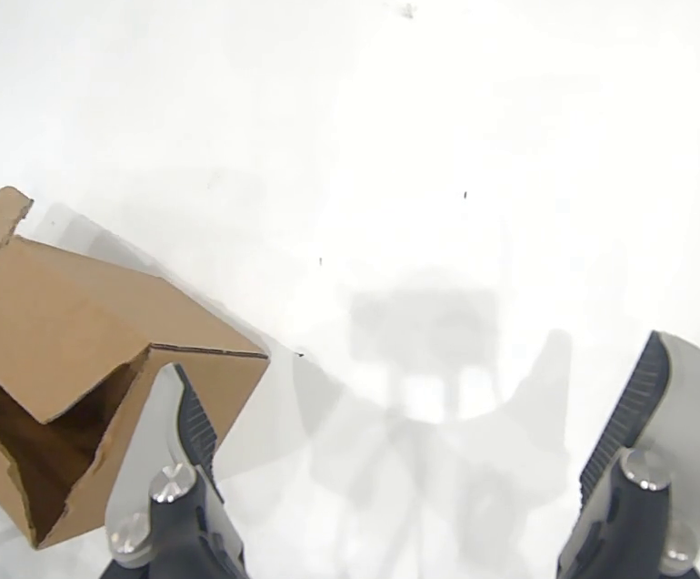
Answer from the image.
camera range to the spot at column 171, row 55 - 27.0 centimetres.
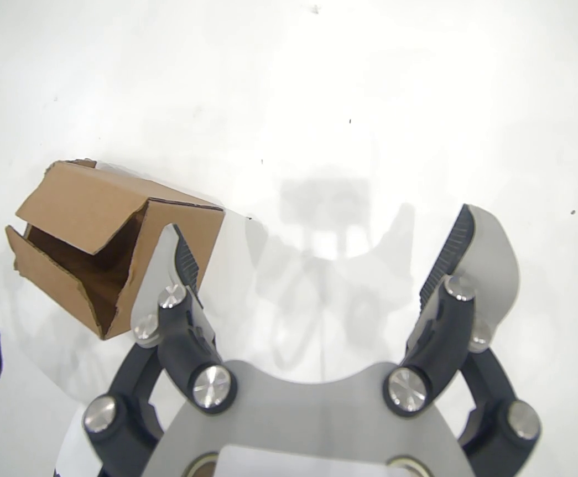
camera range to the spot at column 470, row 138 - 17.4 centimetres.
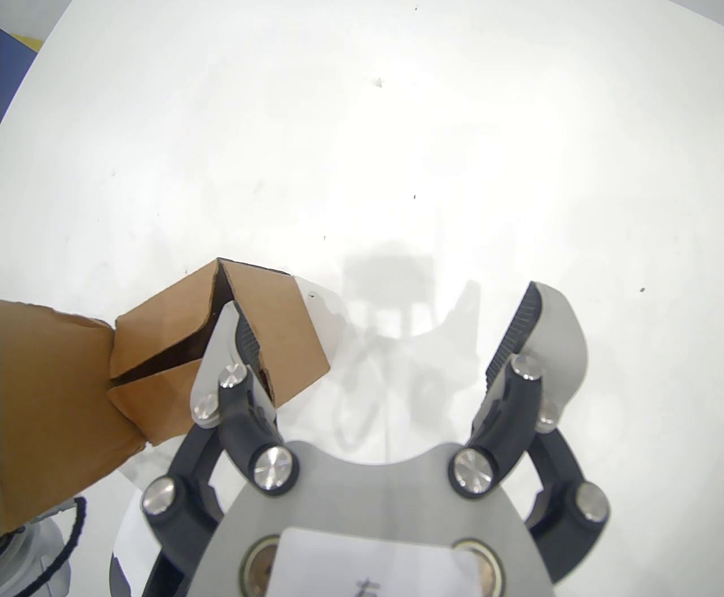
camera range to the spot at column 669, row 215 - 17.4 centimetres.
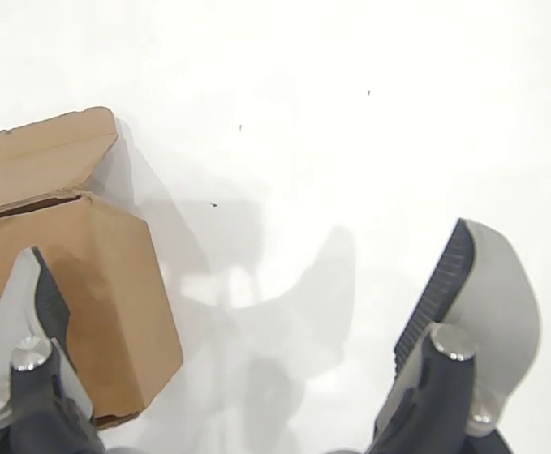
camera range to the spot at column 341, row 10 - 23.6 centimetres.
